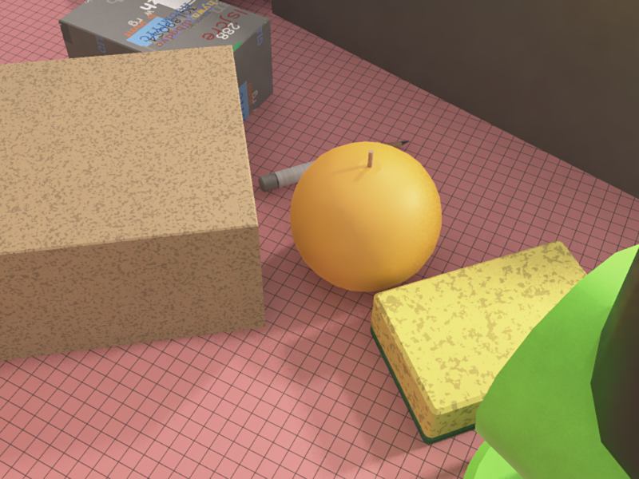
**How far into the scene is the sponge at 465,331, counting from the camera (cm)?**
36.4 cm, roughly.

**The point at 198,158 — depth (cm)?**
Around 36.8 cm.

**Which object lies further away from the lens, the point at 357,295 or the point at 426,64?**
The point at 426,64 is more distant.

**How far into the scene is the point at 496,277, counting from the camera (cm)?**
It's roughly 38.6 cm from the lens.

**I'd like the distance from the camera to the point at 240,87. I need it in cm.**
Its depth is about 48.8 cm.

